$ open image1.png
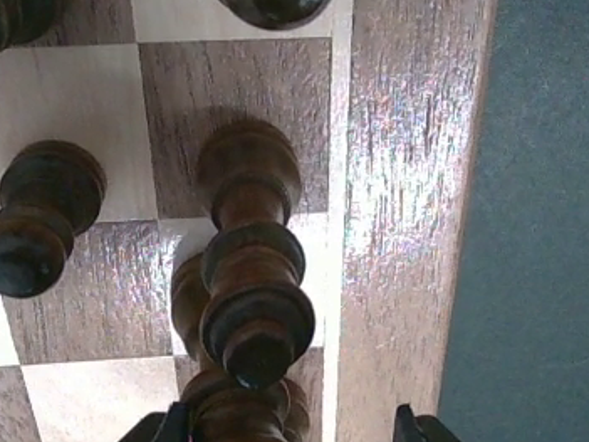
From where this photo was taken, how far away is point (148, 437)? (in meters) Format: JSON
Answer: {"answer_m": 0.079}
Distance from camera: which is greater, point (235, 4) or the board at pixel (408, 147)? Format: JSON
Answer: {"answer": "board at pixel (408, 147)"}
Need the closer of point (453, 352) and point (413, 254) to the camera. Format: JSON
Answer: {"answer": "point (413, 254)"}
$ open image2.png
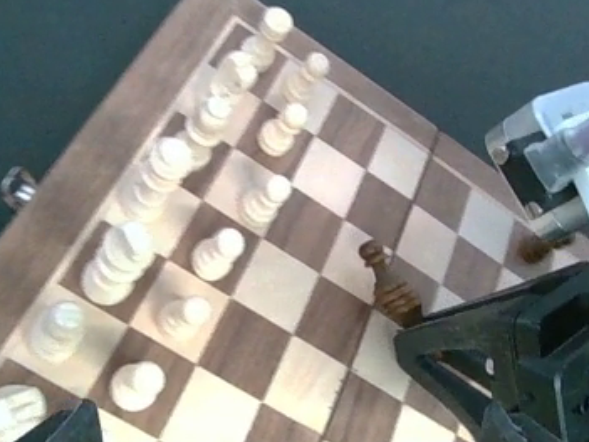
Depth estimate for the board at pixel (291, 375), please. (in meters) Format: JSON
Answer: {"answer_m": 0.263}
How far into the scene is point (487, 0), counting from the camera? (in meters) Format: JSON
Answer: {"answer_m": 0.449}
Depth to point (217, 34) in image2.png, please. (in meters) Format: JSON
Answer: {"answer_m": 0.309}
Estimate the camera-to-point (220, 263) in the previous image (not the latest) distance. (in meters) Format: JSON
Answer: {"answer_m": 0.079}
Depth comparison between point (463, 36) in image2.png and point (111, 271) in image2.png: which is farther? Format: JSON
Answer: {"answer": "point (463, 36) in image2.png"}
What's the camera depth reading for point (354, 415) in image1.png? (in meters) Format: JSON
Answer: {"answer_m": 0.143}
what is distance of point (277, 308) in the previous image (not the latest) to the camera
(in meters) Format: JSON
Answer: {"answer_m": 0.071}
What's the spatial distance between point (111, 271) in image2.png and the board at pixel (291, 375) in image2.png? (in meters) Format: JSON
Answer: {"answer_m": 0.088}
